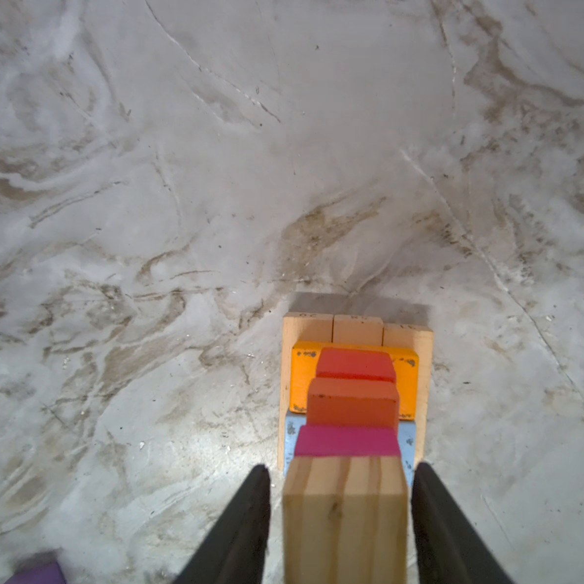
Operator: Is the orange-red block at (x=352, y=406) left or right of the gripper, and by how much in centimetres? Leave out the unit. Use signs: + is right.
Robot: 0.4
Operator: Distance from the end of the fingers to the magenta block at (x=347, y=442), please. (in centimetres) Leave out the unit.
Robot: 1.1
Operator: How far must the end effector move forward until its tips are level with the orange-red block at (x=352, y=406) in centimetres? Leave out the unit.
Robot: 1.6
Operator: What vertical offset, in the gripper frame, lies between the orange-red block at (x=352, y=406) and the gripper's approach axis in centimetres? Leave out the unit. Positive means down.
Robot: -1.1
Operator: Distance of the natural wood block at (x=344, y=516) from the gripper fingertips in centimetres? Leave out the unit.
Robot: 1.9
